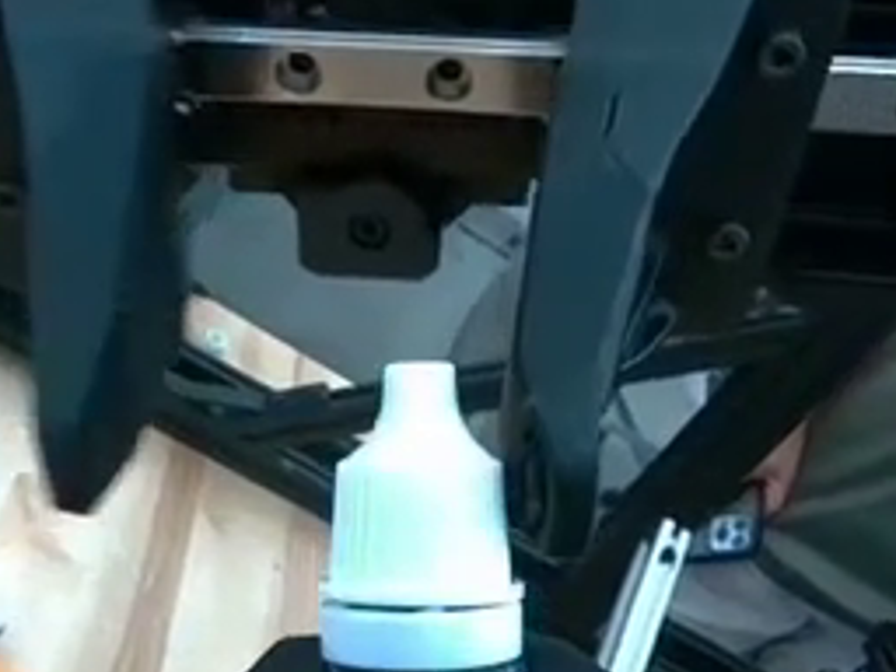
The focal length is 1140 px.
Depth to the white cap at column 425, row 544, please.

3.7 in

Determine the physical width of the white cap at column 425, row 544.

0.6 in

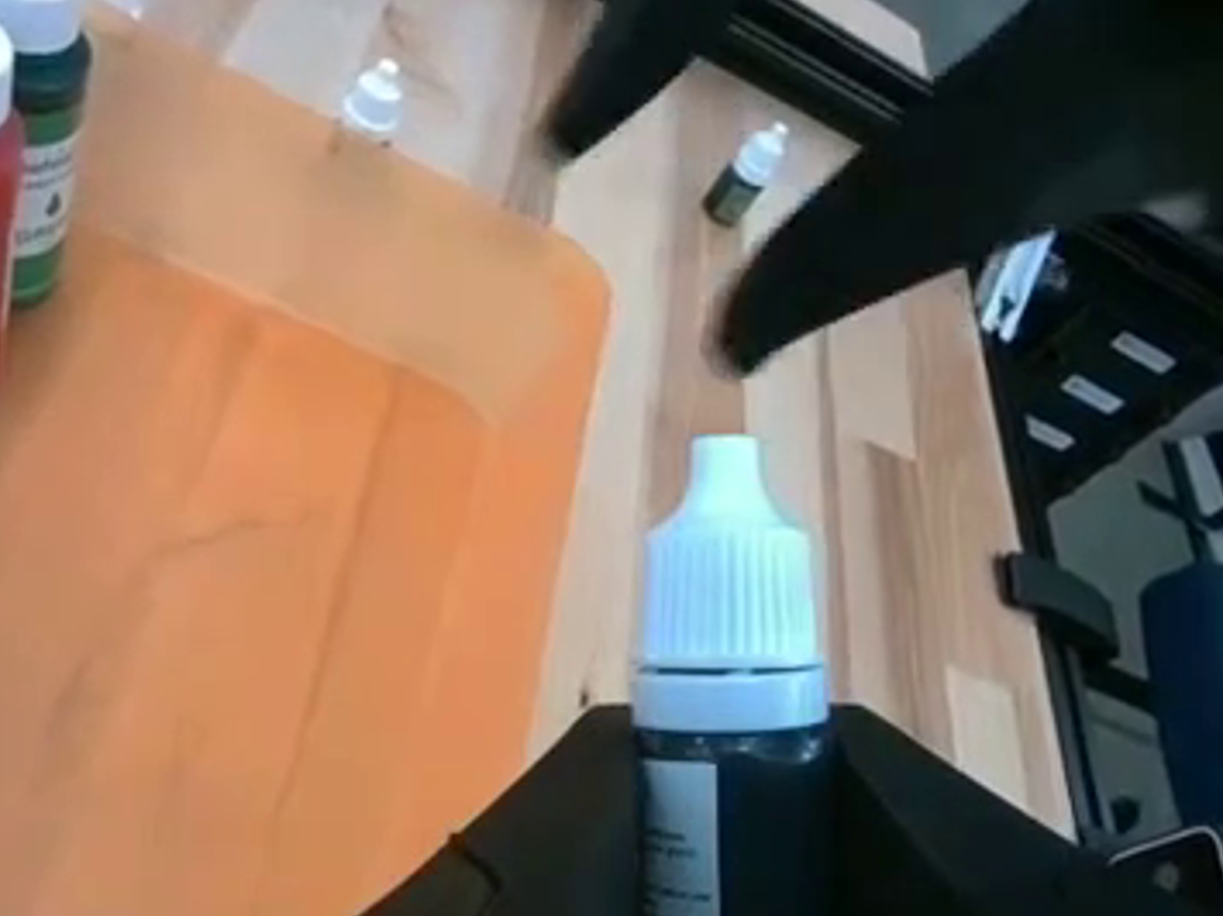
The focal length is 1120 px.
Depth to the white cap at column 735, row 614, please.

3.7 in

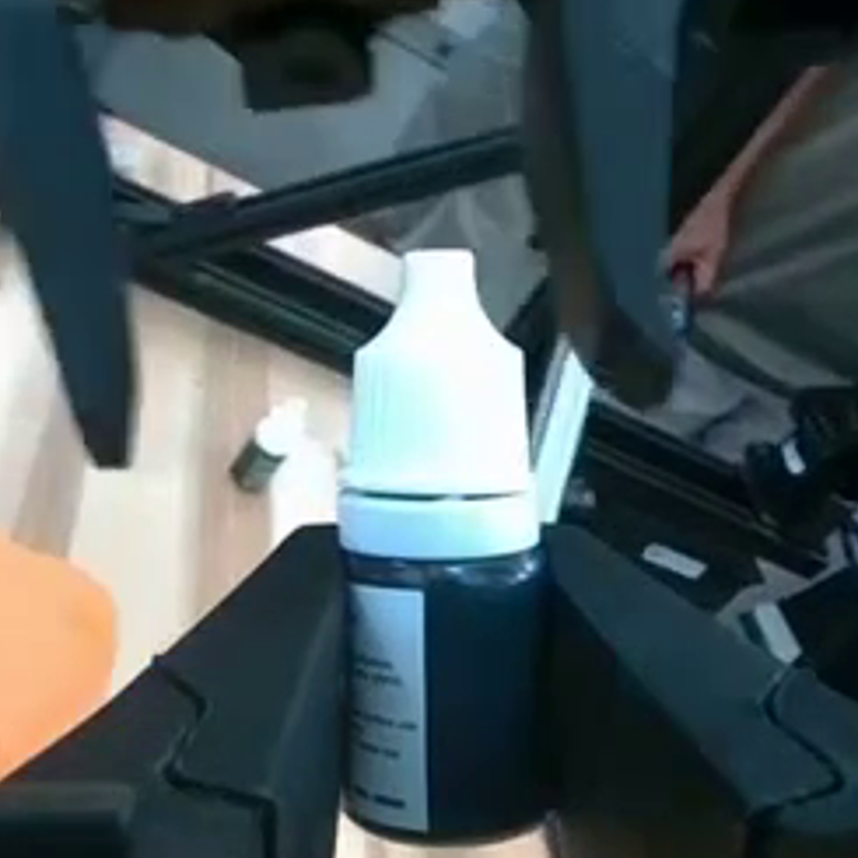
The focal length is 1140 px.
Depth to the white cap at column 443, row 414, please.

3.7 in

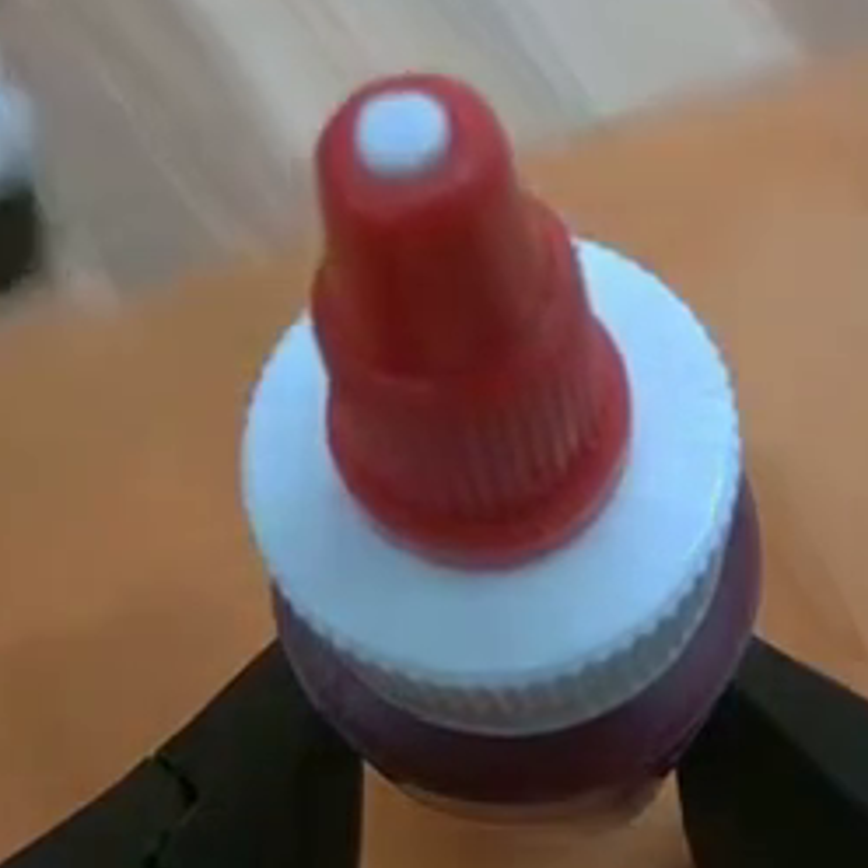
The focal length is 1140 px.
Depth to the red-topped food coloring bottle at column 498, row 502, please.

2.4 in

